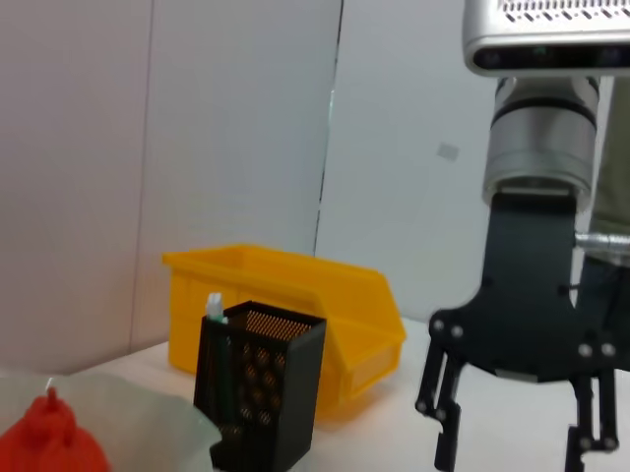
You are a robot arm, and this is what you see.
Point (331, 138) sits 97.1 centimetres from the camera.
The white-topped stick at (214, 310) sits 42.9 centimetres from the camera.
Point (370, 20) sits 92.6 centimetres from the camera.
